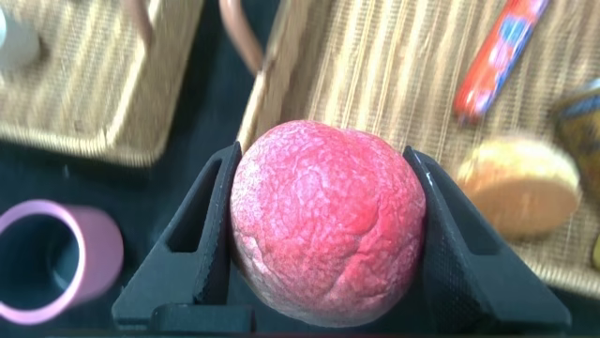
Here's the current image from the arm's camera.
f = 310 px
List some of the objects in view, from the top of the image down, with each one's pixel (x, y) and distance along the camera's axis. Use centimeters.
1. wicker basket: [393, 70]; 28.3 cm
2. wicker basket: [95, 90]; 32.2 cm
3. round bread bun: [524, 186]; 19.9 cm
4. pink cup: [55, 257]; 28.8 cm

